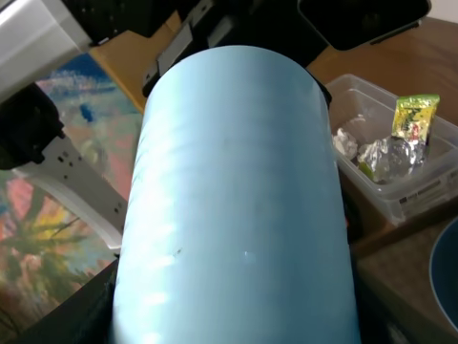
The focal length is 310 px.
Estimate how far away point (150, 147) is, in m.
0.087
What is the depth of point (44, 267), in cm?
136.0
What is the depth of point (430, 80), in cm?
62.2
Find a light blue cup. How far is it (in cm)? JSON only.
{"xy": [235, 275], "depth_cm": 5.9}
